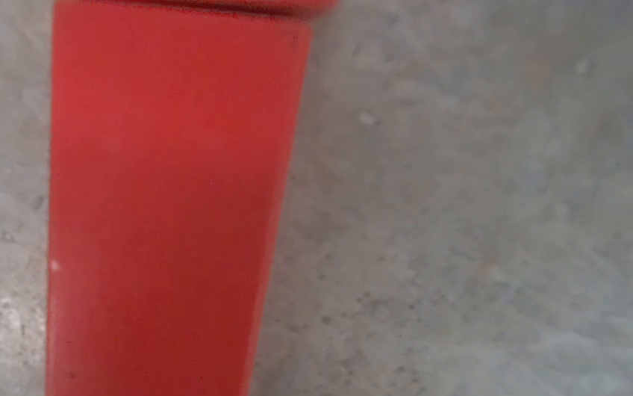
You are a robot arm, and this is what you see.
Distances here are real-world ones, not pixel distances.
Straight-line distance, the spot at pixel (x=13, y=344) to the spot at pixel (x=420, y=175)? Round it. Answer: That's roughly 0.07 meters.
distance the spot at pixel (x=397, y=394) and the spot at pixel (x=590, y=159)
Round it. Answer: roughly 0.04 meters
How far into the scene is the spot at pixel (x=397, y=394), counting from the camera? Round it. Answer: About 0.09 meters.
